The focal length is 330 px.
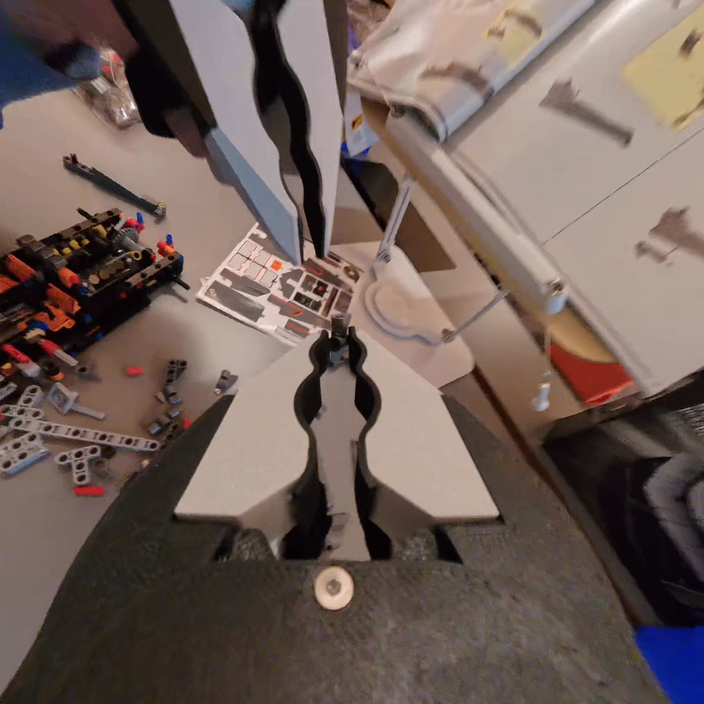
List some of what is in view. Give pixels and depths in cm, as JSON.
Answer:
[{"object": "grey table", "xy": [34, 584], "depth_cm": 17.2}, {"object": "sticker sheet", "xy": [269, 285], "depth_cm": 35.5}, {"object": "long black beam", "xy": [113, 185], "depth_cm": 32.3}]

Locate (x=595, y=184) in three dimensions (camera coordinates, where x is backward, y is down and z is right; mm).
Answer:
(-247, -120, 174)

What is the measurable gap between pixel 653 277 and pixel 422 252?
32.1 cm

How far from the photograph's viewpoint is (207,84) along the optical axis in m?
0.121

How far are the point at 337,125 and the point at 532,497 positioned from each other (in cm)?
16.9

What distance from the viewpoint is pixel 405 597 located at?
4.8 centimetres

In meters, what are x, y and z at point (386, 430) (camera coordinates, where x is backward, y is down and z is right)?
(-0.082, 0.020, 0.008)

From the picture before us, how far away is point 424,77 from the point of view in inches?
10.22

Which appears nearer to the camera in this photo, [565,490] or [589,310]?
[589,310]

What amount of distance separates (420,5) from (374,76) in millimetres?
91

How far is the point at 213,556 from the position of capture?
55mm

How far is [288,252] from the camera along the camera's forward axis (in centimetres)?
16.4

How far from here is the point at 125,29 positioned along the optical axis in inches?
5.16

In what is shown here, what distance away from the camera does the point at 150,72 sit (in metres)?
0.129

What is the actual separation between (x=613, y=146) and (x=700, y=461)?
287 mm

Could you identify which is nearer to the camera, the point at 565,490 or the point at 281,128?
the point at 281,128

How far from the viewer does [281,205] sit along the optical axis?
0.149 m

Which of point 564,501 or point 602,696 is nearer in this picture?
point 602,696
